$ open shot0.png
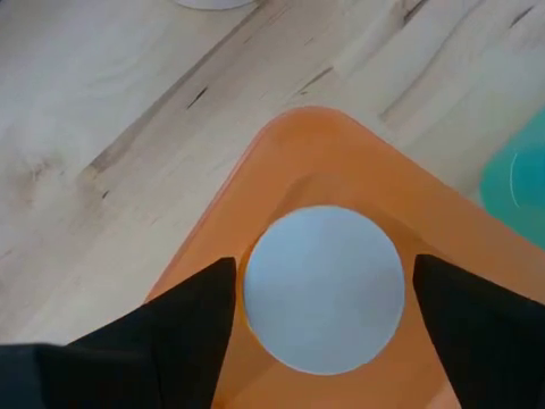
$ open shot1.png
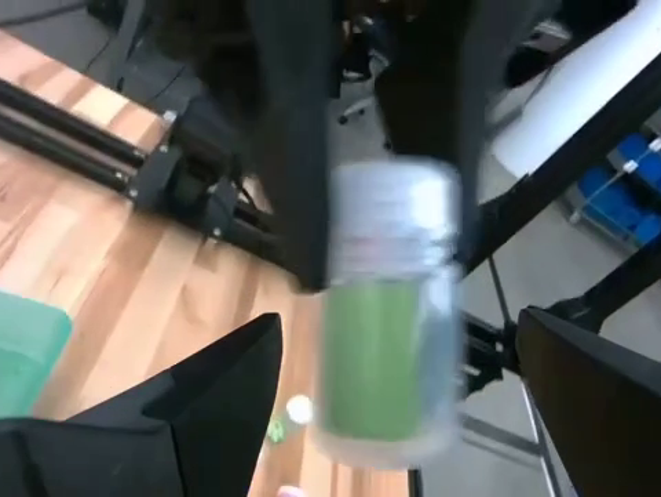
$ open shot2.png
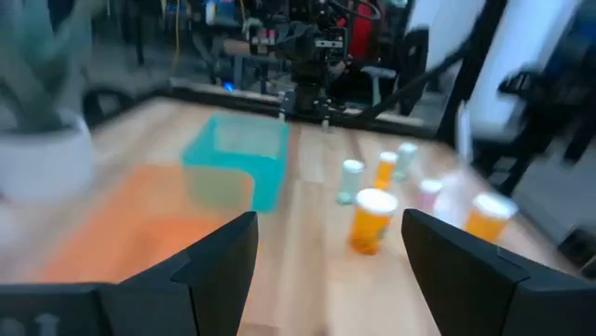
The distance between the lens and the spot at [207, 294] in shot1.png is 54 centimeters.
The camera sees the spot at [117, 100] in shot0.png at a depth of 19 centimeters.
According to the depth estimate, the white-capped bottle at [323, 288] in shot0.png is 10 centimeters from the camera.
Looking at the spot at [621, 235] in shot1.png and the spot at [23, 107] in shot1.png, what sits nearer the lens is the spot at [23, 107] in shot1.png.
